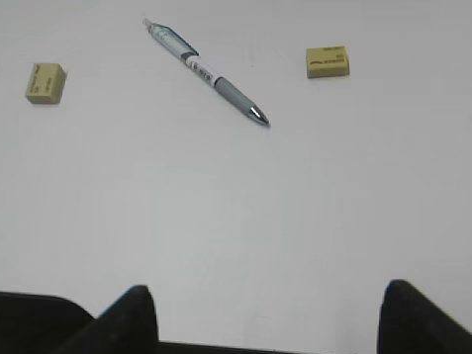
Tell me the horizontal and vertical moves to align the end effector with the pen @ (163, 34). (in cm) A rough figure will do.
8 cm to the left, then 5 cm up.
Tell me the horizontal and vertical moves to align the end effector with the eraser @ (47, 83). (in cm) A rough figure will do.
17 cm to the left, then 1 cm up.
i need the depth for the pen @ (163, 34)
(in cm) A rough figure will do.
40 cm.
How far should I advance the hand so its fingertips are level with the eraser @ (47, 83) (cm)? A rough figure will do.
30 cm.
